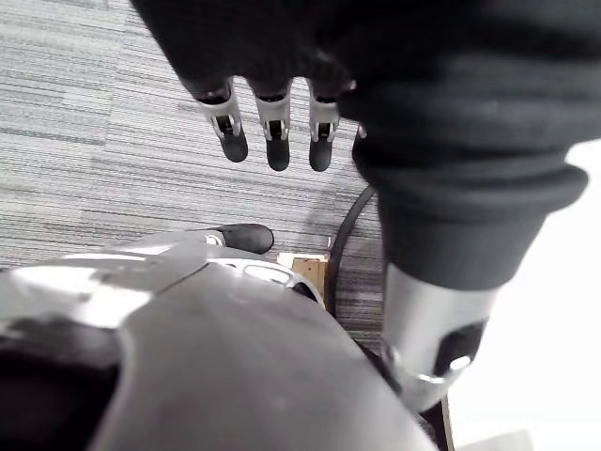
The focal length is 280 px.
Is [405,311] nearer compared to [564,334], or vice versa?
[405,311]

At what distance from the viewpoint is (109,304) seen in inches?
3.83

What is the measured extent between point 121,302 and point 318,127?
13.6cm

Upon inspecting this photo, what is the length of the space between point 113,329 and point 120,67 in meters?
0.635

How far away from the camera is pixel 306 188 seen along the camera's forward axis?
574 millimetres

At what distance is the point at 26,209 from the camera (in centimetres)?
49.1

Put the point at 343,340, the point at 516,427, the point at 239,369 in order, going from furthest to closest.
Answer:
the point at 516,427, the point at 343,340, the point at 239,369

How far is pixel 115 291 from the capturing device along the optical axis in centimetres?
10.7

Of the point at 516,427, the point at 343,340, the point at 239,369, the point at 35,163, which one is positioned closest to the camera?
the point at 239,369

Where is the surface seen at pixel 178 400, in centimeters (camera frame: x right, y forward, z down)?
(-2.9, 6.4, 3.8)

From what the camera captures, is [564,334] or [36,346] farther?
[564,334]

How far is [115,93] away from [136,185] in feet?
0.581

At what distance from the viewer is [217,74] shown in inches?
3.48

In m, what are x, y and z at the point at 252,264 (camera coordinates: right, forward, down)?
(-0.041, 0.205, 0.022)

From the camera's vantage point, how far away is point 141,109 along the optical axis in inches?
20.95

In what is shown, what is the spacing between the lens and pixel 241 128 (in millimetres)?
173

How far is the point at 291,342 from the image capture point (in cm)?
9.7

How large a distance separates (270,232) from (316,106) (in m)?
0.406

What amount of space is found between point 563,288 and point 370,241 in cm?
36.1

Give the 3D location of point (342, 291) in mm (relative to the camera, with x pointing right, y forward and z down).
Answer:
(67, 560, 115)

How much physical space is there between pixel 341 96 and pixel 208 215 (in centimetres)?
51.4

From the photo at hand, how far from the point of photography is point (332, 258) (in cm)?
56.1

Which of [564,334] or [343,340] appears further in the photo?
[564,334]
